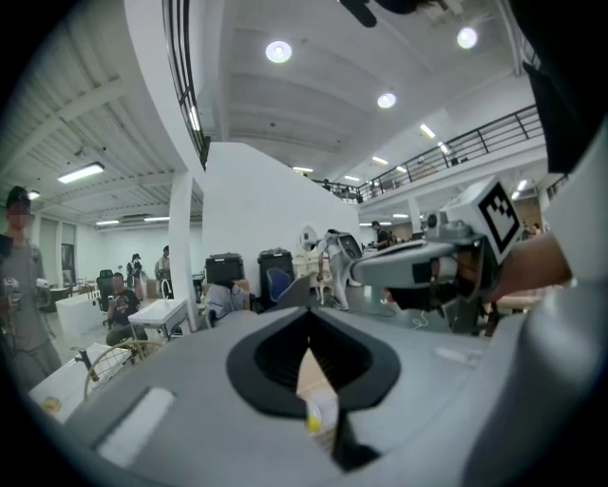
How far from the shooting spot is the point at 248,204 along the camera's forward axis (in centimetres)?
288.8

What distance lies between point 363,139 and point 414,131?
2266mm

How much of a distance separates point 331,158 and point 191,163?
7218 mm

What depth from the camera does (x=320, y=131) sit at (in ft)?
17.997

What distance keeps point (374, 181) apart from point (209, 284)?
6.807m

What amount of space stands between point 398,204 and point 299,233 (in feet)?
13.160

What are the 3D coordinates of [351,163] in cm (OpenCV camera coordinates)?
(230.8, -367.6, 647.6)

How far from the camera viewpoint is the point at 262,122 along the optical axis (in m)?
4.684

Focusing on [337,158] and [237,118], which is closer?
[237,118]

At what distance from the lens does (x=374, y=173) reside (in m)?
8.041

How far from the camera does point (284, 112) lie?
14.284ft

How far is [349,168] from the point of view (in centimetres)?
671.8

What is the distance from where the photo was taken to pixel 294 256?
320.3 cm

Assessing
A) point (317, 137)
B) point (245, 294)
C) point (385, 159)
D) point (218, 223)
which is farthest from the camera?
point (385, 159)

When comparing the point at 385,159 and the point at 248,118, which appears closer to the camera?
the point at 248,118

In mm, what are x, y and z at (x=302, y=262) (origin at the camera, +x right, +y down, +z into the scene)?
(-43, 526, 2948)

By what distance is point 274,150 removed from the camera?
6.395m
